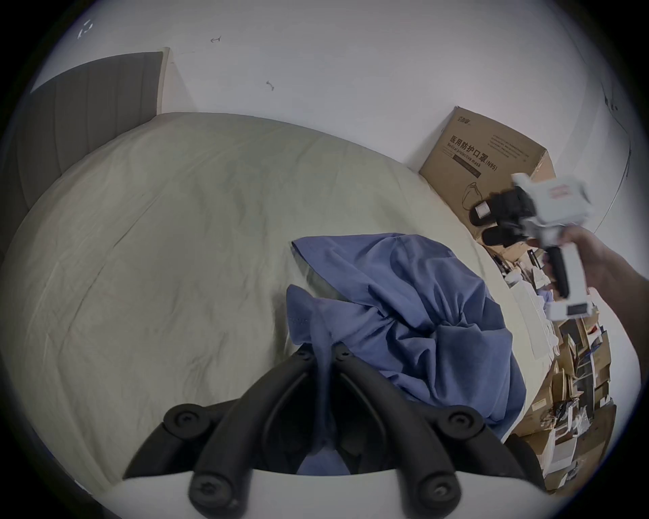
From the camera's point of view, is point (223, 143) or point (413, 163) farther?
point (413, 163)

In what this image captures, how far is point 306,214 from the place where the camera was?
0.30 m

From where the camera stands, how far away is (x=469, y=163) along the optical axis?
640 mm

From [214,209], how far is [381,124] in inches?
37.05

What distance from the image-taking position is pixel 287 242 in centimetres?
24.5

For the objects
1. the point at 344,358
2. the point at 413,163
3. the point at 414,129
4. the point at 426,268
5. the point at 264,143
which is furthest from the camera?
the point at 413,163

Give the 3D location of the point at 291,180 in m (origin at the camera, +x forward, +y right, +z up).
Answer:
(0.357, -0.067, 0.158)

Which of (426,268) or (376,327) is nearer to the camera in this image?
(376,327)

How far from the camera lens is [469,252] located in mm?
477

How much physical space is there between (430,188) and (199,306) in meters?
0.99

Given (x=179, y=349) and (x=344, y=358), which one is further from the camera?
(x=179, y=349)

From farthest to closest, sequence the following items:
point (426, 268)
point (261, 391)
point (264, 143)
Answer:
1. point (264, 143)
2. point (426, 268)
3. point (261, 391)

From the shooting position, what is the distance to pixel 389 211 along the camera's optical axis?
16.45 inches

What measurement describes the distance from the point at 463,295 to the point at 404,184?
54.5cm

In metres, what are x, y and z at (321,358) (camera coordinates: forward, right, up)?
(0.090, -0.002, -0.050)

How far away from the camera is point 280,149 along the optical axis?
0.45m

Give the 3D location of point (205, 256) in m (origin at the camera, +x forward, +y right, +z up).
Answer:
(0.190, -0.134, 0.004)

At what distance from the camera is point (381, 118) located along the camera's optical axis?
76.8cm

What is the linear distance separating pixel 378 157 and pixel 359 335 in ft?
2.77

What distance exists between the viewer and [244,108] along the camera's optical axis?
26.40 inches

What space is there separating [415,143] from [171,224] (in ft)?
3.77

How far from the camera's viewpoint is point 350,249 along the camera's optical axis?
0.26 m

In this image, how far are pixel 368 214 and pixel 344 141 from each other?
609mm
